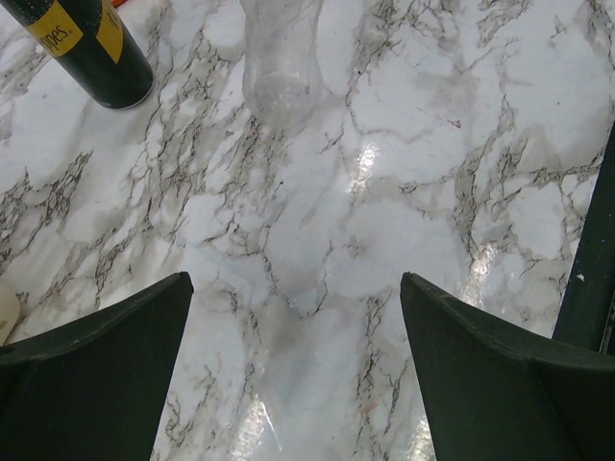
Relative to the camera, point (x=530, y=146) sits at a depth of 29 centimeters.
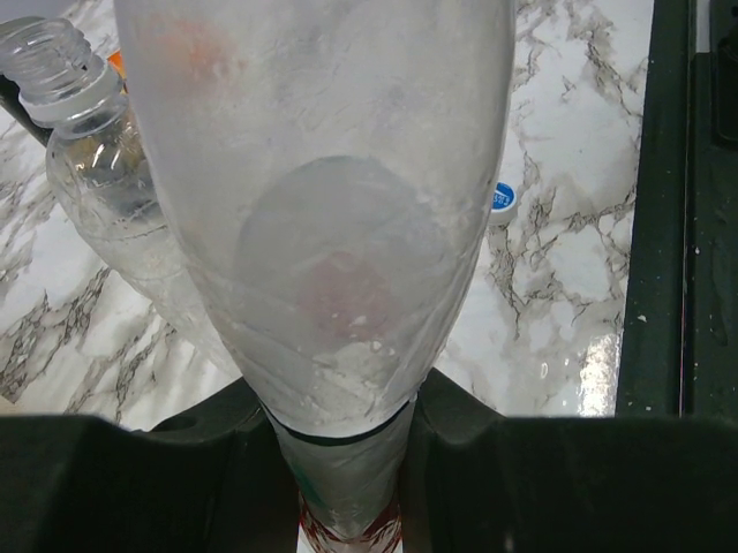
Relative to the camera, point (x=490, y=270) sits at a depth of 31 centimeters.
